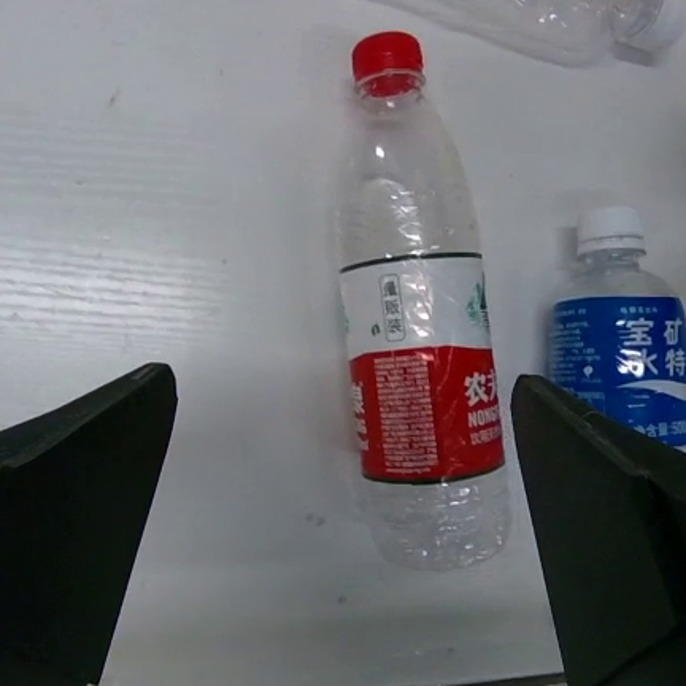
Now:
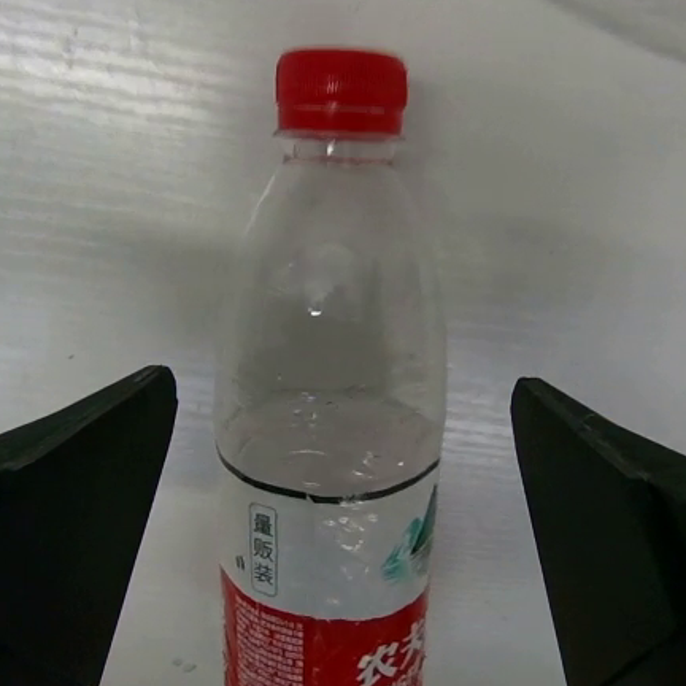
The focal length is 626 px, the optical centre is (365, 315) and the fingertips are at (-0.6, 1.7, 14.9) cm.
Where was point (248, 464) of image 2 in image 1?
[376, 248]
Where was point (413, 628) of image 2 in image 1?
[491, 371]
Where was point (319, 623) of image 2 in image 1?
[436, 350]
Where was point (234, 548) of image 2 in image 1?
[368, 323]
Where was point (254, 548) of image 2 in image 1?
[386, 309]
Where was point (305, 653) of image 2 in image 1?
[430, 377]
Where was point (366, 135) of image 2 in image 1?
[408, 77]
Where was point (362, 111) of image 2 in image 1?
[404, 62]
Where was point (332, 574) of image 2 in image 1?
[439, 311]
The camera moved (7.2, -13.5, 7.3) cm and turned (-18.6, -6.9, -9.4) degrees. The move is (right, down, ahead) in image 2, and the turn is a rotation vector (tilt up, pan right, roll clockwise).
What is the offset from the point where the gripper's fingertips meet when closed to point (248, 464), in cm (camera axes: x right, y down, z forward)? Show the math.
Same point in image 1: (376, 248)
Lens distortion: small
Without the rotation = (376, 248) rotated by (18.6, 6.9, 9.4) degrees = (487, 35)
Shift in y = 35 - 464 = -429 px
Pixels from centre = 35 - 315 = -280 px
Depth = (focal length * move down - pixels from centre * move ahead) / shift = (626 * (-13.5) - (-280) * 7.3) / (-429) = (-8451 - (-2044)) / (-429) = -6407 / (-429) = 14.9 cm
Right of the camera = (x - centre x) * depth / focal length = (248 - 365) * 14.9 / 626 = -2.8 cm
Down from the camera = (y - centre y) * depth / focal length = (464 - 315) * 14.9 / 626 = 3.5 cm
Offset = (right, down, depth) - fingertips = (-2.8, 3.5, 14.9) - (-0.6, 1.7, 14.9) = (-2.2, 1.8, 0.0) cm
If I closed now, would that point be between the fingertips? maybe
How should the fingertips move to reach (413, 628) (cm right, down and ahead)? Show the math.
Same point in image 1: (491, 371)
Lens distortion: small
Without the rotation = (491, 371) rotated by (18.6, 6.9, 9.4) degrees = (581, 192)
Shift in y = 192 - 628 = -436 px
Pixels from centre = 192 - 315 = -123 px
Depth = (focal length * move down - pixels from centre * move ahead) / shift = (626 * (-13.5) - (-123) * 7.3) / (-436) = (-8451 - (-897.9)) / (-436) = -7553.1 / (-436) = 17.3 cm
Right of the camera = (x - centre x) * depth / focal length = (413 - 365) * 17.3 / 626 = 1.3 cm
Down from the camera = (y - centre y) * depth / focal length = (628 - 315) * 17.3 / 626 = 8.7 cm
Offset = (right, down, depth) - fingertips = (1.3, 8.7, 17.3) - (-0.6, 1.7, 14.9) = (1.9, 7.0, 2.4) cm
If I closed now, would that point be between the fingertips? no
